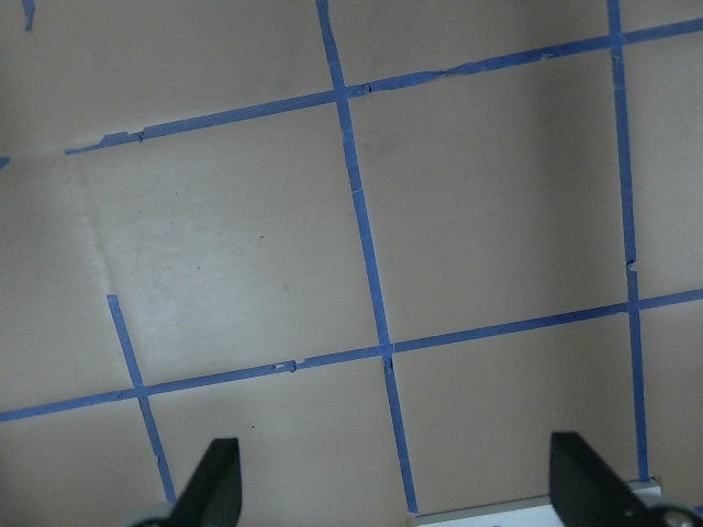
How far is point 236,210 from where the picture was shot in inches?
18.33

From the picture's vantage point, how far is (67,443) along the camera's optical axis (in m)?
0.520

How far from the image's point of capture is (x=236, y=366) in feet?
1.642

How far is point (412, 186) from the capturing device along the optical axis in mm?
460

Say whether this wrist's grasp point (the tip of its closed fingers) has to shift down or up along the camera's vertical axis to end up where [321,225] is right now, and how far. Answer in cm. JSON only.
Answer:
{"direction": "up", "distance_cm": 9.2}

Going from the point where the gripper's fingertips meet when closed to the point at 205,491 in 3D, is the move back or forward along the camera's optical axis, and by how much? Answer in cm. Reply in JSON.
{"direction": "back", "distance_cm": 4.4}

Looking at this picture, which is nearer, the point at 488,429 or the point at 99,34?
the point at 99,34

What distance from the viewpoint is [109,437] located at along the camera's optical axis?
51.9cm

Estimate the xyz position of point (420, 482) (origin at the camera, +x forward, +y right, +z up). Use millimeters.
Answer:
(530, 69, -227)

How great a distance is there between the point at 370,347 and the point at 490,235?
15.5 cm

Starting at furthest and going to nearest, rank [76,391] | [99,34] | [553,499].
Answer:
[76,391] → [99,34] → [553,499]

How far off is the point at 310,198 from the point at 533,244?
0.210 metres

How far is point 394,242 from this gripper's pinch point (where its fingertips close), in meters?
0.322

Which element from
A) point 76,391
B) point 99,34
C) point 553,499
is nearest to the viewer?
point 553,499

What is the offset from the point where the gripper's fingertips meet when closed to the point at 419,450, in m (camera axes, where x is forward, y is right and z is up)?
(0.361, 0.055, -0.133)

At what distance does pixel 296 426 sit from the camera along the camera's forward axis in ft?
1.691

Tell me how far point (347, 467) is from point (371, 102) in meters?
0.360

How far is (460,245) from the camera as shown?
47.2 cm

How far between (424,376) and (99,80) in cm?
40.0

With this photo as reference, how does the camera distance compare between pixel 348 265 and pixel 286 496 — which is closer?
pixel 348 265

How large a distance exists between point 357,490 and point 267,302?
222 millimetres

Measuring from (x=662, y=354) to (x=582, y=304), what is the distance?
0.321ft

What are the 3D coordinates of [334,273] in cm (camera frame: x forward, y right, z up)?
(47.9, -1.8, -1.0)

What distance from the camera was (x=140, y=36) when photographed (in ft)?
1.418

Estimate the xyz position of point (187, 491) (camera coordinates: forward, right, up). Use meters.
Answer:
(0.116, -0.038, -0.052)

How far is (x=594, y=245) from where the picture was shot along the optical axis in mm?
472

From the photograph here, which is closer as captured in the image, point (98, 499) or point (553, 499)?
point (553, 499)
